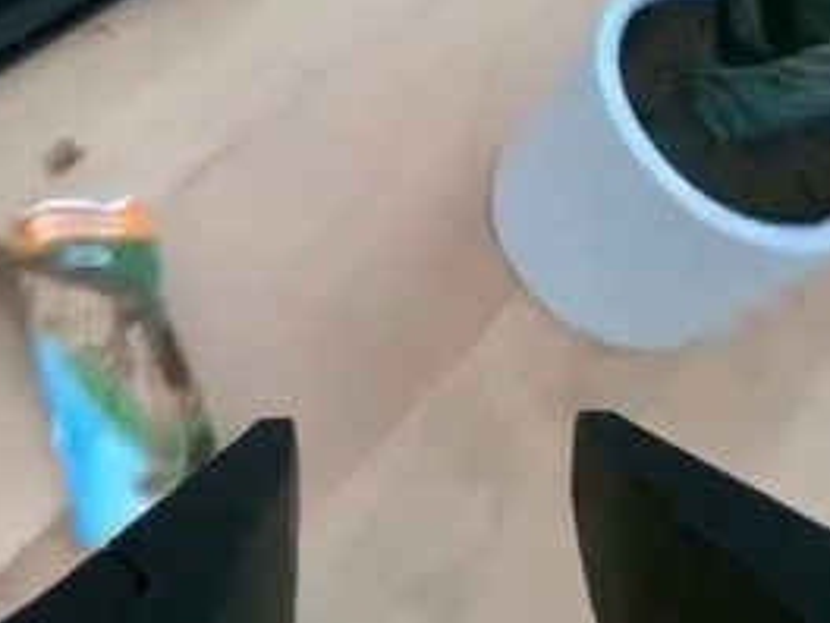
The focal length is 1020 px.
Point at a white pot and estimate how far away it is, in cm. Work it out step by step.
Pixel: (636, 256)
Edge pixels: (560, 88), (799, 277)
Apparent size = √((799 - 560)² + (277 - 88)²) = 305 px
Real size ≈ 8.2 cm
Distance = focal length · real size / apparent size = 1020 · 8.2 / 305 = 27.4 cm
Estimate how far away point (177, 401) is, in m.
0.265
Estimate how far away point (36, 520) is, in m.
0.253
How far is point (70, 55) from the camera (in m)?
0.315
